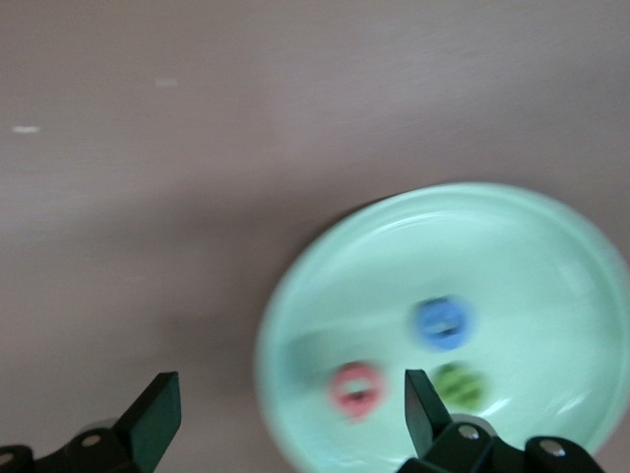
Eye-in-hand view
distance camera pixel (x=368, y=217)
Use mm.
about 191 millimeters
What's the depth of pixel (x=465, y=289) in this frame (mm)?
about 217 millimeters
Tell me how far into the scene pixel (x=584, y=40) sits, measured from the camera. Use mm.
about 191 millimeters
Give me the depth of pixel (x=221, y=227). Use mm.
about 215 millimeters
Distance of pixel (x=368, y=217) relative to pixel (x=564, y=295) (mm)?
about 124 millimeters
